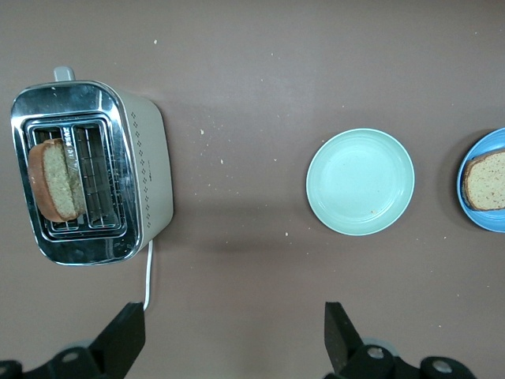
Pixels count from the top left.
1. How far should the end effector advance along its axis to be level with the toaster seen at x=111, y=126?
0.239 meters.
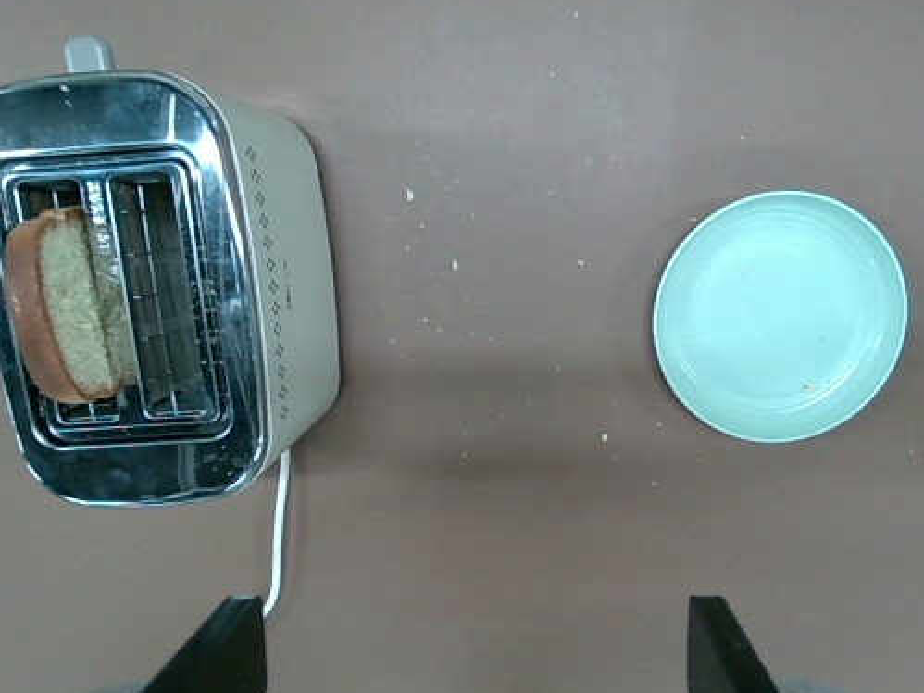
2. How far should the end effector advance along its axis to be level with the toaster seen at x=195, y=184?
0.239 meters.
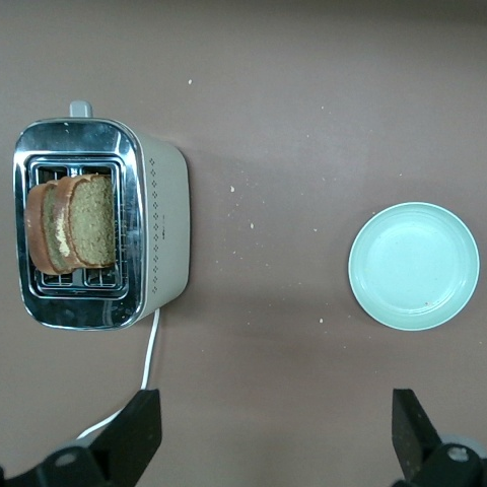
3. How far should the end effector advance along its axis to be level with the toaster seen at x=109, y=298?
0.292 meters.
